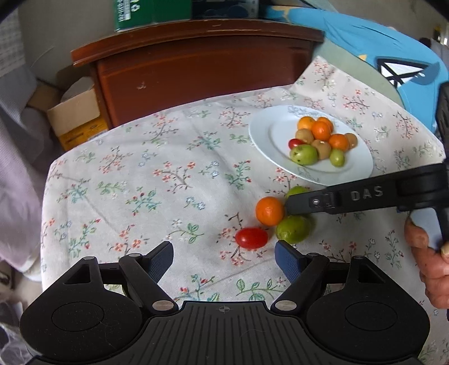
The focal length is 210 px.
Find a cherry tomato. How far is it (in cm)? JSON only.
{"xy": [251, 238], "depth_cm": 18.7}
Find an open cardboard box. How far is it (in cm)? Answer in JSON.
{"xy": [75, 115], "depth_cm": 35.0}
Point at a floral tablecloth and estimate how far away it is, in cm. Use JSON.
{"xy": [140, 182], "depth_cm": 25.0}
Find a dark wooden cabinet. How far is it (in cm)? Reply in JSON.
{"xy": [196, 70], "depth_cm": 31.4}
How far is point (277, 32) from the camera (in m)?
0.298
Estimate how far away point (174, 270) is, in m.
0.180
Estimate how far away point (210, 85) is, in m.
0.349
